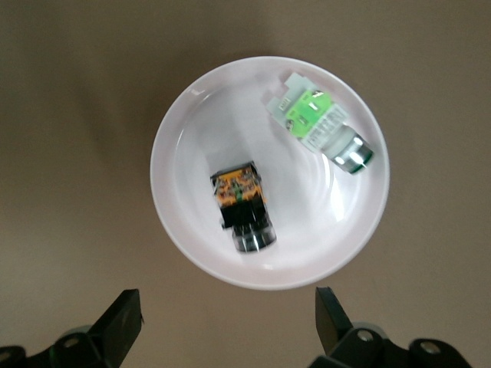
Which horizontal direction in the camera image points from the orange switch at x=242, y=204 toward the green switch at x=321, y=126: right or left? right
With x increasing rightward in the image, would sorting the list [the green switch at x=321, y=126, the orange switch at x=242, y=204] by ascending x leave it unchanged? no
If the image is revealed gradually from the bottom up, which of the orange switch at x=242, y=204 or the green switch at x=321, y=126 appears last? the green switch
